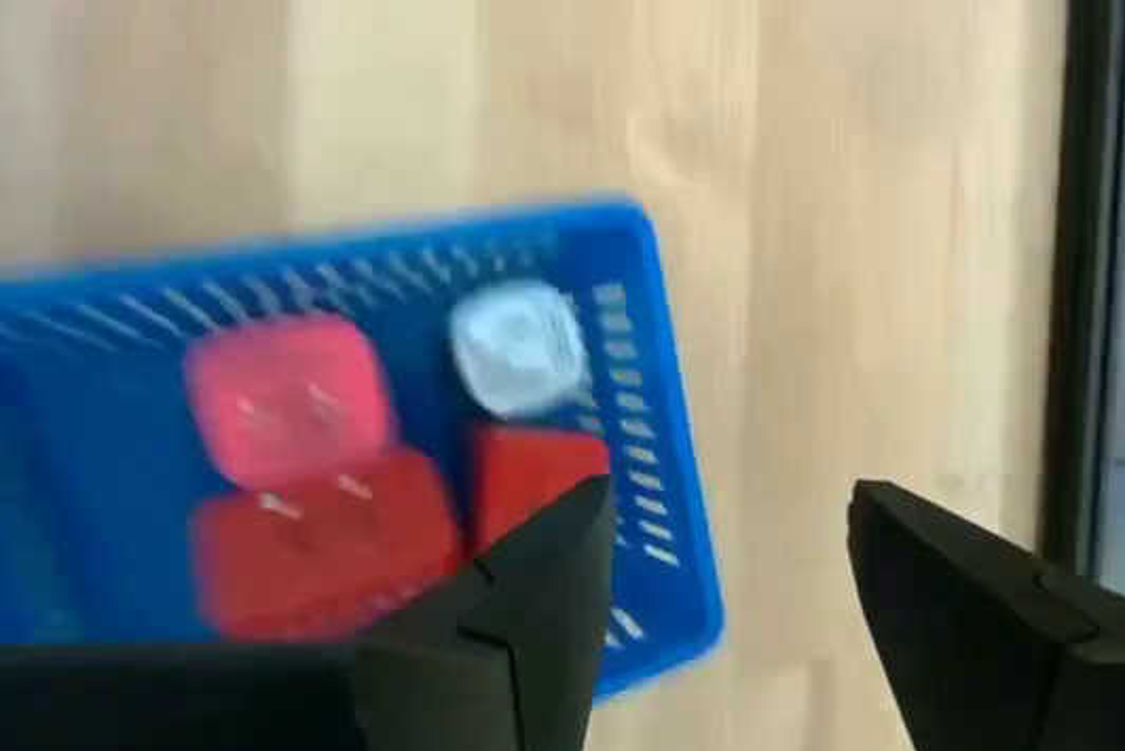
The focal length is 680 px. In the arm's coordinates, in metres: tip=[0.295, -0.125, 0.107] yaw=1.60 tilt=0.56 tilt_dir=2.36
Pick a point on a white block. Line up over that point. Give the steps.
White block: pixel (519, 347)
Where the gripper would land: (588, 459)
Offset right in the image ≈ -0.018 m
Offset up in the image ≈ 0.028 m
Image right, in the arm's axes = (cos(yaw), sin(yaw)) = (cos(1.60), sin(1.60)) = (-0.029, 1.000)
Image up, in the arm's axes = (-sin(yaw), cos(yaw)) = (-1.000, -0.029)
Move = offset right × image right + offset up × image up = -0.018 × (-0.029, 1.000) + 0.028 × (-1.000, -0.029) = (-0.027, -0.019) m
Goal = tip + move = (0.295, -0.125) + (-0.027, -0.019) = (0.268, -0.144) m
Length of the move = √((-0.027)² + (-0.019)²) = 0.033 m
Lined up before the move (within 0.02 m)? 0.033 ≥ 0.02, so no
